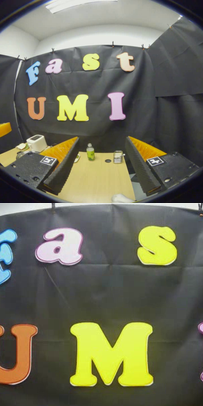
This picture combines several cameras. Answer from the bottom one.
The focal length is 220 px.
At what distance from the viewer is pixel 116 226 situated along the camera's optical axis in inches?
39.26

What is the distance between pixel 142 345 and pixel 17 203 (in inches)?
49.28

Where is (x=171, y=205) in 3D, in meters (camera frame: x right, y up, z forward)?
(0.377, 0.660, 1.069)

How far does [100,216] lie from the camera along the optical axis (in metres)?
1.017

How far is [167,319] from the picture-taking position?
0.887m

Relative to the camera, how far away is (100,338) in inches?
34.67

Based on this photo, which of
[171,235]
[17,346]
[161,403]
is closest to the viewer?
[161,403]

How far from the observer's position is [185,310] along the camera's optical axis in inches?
34.91

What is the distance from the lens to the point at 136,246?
0.970 metres

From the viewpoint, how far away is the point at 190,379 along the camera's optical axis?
802 mm

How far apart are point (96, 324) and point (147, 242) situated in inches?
19.88

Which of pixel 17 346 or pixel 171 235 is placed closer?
pixel 17 346

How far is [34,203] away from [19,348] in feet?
3.201

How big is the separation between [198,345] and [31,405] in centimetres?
80.0

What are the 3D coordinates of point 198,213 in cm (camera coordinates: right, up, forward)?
(51.3, 59.8, 101.3)

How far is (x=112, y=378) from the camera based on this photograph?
834 millimetres

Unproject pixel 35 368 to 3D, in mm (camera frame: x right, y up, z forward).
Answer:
(-291, -303, 852)

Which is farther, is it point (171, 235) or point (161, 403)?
point (171, 235)

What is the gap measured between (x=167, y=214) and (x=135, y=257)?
0.361m

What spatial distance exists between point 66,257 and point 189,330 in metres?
0.663

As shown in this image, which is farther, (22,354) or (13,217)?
(13,217)

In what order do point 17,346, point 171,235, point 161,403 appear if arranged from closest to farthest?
point 161,403 < point 17,346 < point 171,235

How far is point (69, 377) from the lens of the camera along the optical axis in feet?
2.762
